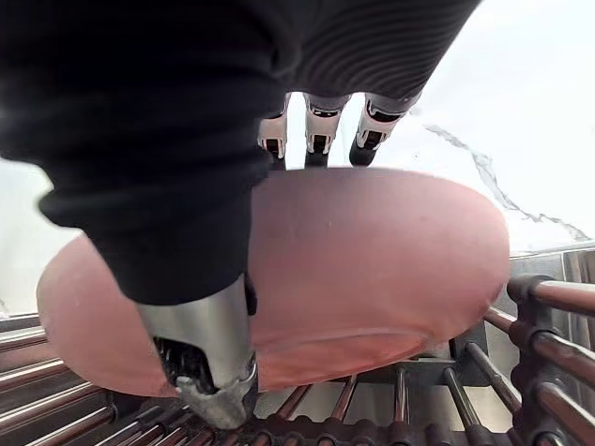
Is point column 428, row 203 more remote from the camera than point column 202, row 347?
yes
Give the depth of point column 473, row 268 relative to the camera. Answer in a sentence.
It's 4.7 inches away.
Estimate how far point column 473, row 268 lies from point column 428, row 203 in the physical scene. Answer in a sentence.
The distance is about 1.5 inches.
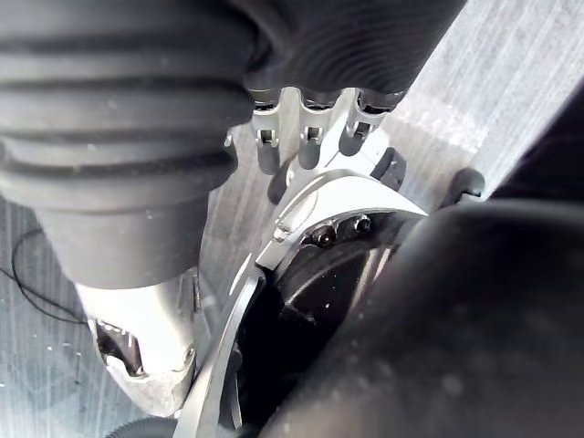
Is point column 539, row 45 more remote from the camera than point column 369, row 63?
yes
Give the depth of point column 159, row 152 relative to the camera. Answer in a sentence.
It's 1.8 inches away.
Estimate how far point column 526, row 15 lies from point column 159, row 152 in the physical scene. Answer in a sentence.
The distance is about 27.5 inches.
